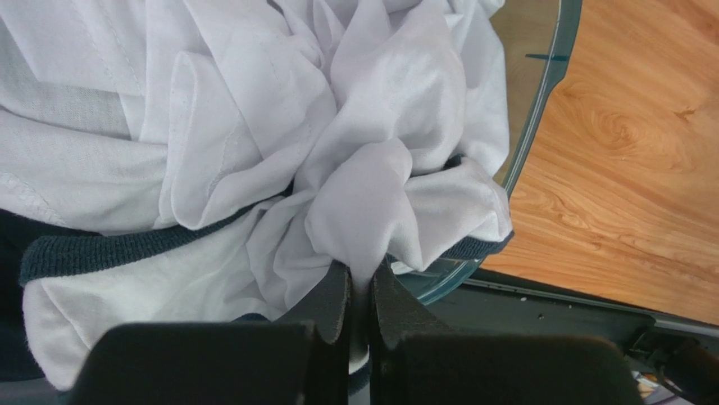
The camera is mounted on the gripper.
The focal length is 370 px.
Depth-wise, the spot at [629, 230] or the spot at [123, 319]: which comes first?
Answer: spot at [123, 319]
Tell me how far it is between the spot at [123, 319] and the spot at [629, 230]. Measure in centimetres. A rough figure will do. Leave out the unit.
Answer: 46
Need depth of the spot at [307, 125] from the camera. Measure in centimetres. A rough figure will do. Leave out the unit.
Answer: 15
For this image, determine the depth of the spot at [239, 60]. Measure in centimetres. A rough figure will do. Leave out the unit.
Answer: 14
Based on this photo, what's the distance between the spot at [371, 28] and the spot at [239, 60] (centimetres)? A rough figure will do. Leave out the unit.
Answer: 6
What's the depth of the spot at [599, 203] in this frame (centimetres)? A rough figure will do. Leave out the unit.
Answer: 36
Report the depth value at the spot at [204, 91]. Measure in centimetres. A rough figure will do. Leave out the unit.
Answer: 14
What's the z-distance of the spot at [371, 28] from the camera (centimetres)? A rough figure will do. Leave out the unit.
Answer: 16
